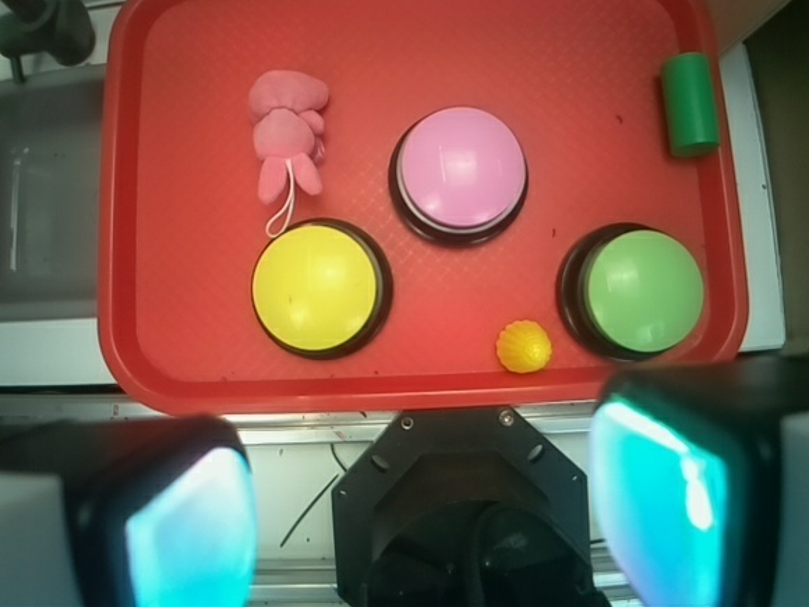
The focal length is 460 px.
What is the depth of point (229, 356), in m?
0.283
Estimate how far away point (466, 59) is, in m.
0.301
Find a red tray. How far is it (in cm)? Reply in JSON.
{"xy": [182, 342], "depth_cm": 28.3}
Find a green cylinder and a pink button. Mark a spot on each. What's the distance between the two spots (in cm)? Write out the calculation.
Green cylinder: at (689, 102), depth ≈ 27.7 cm
Pink button: at (460, 172), depth ≈ 26.4 cm
Offset in the image plane ≈ 15.2 cm
Depth offset = 27.7 − 26.4 = 1.3 cm
Total distance = √(offset in the image plane² + depth offset²) = √(15.2² + 1.3²) = 15.3 cm
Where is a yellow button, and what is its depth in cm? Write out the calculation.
Pixel: (320, 286)
Opposite edges: (253, 287), (378, 287)
Span in pixels = 378 − 253 = 125 px
Actual span ≈ 7.1 cm
Depth = focal length × actual span ÷ span in pixels = 460 × 7.1 ÷ 125 = 26.1 cm
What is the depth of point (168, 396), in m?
0.270
